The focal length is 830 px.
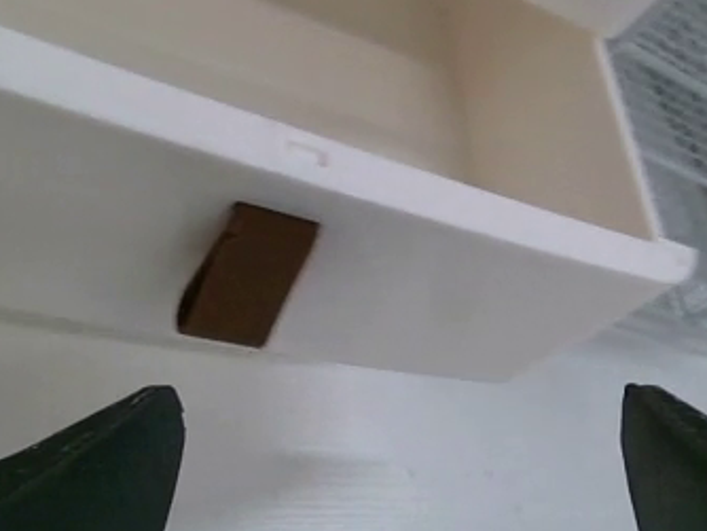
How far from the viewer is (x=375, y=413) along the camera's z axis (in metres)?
0.35

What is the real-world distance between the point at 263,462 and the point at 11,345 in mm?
96

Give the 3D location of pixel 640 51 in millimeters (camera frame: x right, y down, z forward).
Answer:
(111, -82, 315)

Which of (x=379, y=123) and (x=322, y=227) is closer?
(x=322, y=227)

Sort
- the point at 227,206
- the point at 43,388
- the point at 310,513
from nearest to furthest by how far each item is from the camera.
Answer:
the point at 227,206, the point at 43,388, the point at 310,513

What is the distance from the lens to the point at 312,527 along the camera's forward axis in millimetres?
305

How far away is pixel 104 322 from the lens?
20.7cm

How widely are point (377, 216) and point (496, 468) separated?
22.1cm

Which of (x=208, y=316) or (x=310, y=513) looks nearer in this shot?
(x=208, y=316)

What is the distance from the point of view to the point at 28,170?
16.0 cm

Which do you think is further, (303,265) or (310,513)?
(310,513)

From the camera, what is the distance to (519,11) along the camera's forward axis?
0.31 metres

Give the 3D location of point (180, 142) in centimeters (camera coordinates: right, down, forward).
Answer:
(-3.2, -2.2, 15.8)

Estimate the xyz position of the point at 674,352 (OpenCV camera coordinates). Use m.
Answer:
(0.198, 0.054, 0.495)

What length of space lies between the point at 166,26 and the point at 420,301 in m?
0.12

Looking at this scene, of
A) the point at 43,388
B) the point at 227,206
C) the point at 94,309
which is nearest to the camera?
the point at 227,206

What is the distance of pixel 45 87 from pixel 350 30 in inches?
6.89

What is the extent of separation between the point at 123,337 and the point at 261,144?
0.16m

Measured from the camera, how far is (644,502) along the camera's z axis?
12.9cm

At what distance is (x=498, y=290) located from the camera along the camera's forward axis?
0.22m

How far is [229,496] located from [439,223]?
0.15 metres

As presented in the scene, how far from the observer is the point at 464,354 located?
0.814 feet

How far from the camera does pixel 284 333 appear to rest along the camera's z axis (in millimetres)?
221
